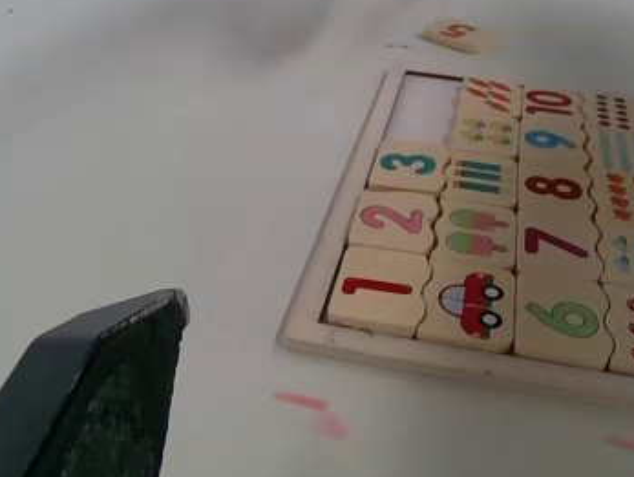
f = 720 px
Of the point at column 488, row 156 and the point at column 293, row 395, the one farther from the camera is the point at column 488, row 156.
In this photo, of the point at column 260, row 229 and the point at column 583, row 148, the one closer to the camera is the point at column 260, row 229.
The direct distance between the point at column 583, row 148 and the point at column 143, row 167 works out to 17.9 cm.
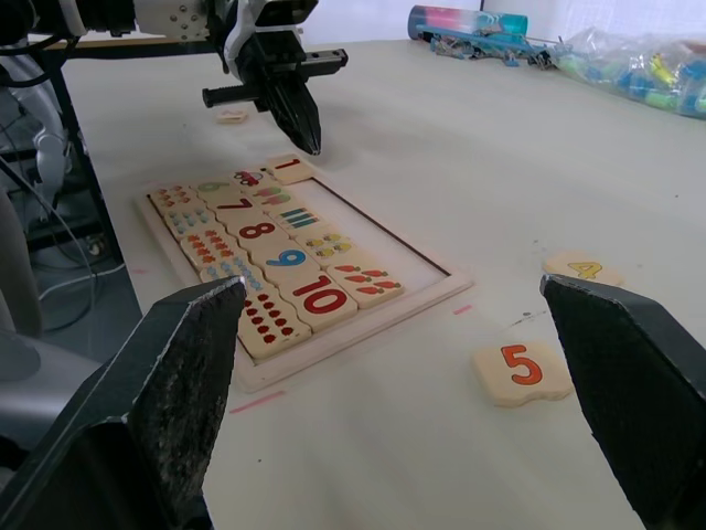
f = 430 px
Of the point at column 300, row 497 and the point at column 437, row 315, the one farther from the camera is the point at column 437, row 315.
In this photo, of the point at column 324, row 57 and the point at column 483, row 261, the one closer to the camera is the point at column 483, row 261.
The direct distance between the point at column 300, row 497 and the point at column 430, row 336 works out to 9.0 cm.
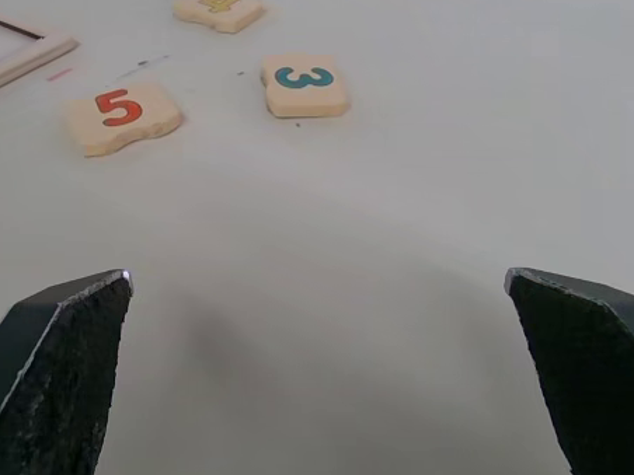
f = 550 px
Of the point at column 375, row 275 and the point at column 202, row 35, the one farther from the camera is the point at column 202, row 35.
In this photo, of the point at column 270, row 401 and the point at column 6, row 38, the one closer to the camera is the point at column 270, row 401.
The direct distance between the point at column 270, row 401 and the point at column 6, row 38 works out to 19.3 cm.
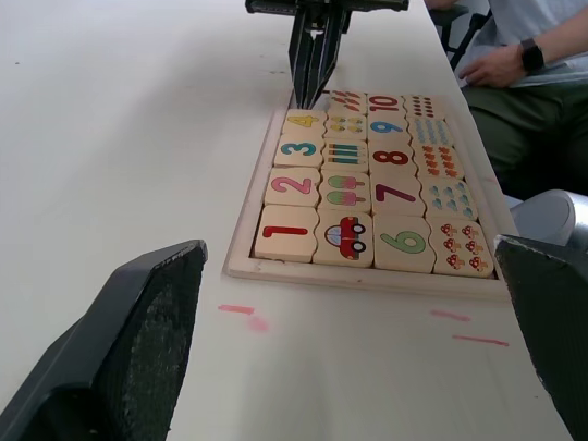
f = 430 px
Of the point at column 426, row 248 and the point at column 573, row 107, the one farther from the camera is the point at column 573, row 107.
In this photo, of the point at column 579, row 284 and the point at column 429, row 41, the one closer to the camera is the point at column 579, row 284.
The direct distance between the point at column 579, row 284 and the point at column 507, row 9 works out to 105.5 cm.
